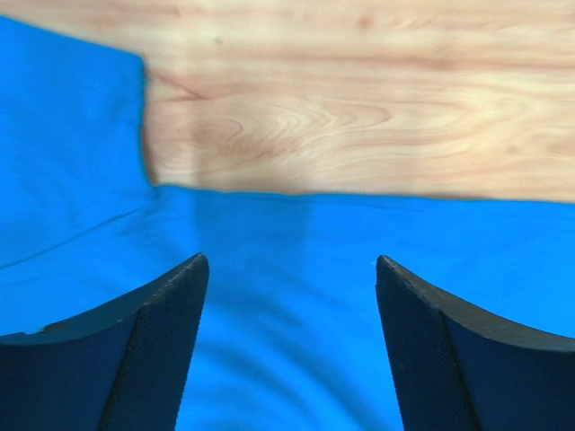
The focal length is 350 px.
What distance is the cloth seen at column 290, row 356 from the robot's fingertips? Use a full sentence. The cloth seen at column 290, row 356 sits 10.1 centimetres from the gripper's fingertips.
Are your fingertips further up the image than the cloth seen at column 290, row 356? Yes.
